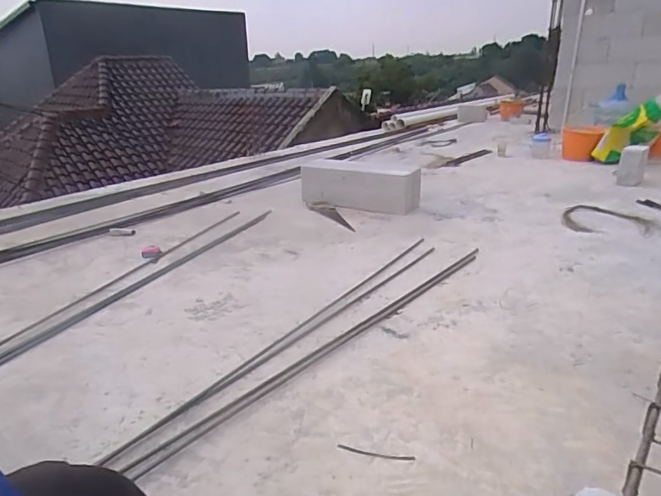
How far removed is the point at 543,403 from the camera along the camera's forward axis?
1.09 meters

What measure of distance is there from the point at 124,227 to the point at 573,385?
7.468ft

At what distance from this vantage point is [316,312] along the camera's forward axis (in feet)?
4.87

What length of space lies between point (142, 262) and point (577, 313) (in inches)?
65.64

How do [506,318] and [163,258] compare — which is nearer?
[506,318]

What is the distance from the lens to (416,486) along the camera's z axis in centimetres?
85.0

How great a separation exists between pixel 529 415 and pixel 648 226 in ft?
5.38

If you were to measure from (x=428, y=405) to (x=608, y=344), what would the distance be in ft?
1.95

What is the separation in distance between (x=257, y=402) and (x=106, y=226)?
192.8 cm

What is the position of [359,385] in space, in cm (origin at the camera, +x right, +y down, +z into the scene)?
(6.7, 32.2, 110.5)

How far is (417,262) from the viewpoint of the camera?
6.251 ft

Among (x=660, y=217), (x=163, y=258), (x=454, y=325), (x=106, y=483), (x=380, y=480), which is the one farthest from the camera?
(x=660, y=217)

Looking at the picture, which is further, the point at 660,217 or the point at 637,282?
the point at 660,217

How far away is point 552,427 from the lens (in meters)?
1.01

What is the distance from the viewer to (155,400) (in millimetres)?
1091

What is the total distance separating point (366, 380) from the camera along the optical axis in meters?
1.12

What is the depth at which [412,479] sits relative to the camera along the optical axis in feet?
2.84

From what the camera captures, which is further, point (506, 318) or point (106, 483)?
point (506, 318)

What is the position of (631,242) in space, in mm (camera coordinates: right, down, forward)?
(1265, -23, 2072)

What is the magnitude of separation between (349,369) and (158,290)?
2.967ft

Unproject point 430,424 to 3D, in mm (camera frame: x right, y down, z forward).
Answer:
(210, 371, 1004)

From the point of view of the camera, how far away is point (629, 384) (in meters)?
1.17

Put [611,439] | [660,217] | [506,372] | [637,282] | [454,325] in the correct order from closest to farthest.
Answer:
[611,439] → [506,372] → [454,325] → [637,282] → [660,217]
